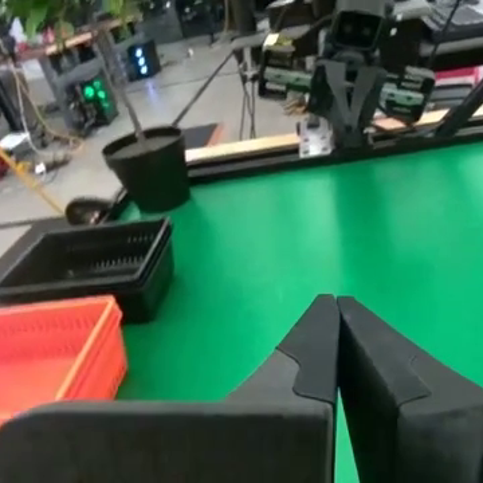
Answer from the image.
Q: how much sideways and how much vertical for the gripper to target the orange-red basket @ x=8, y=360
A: 27 centimeters left and 18 centimeters down, roughly.
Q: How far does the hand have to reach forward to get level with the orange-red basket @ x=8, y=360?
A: 24 centimeters ahead.
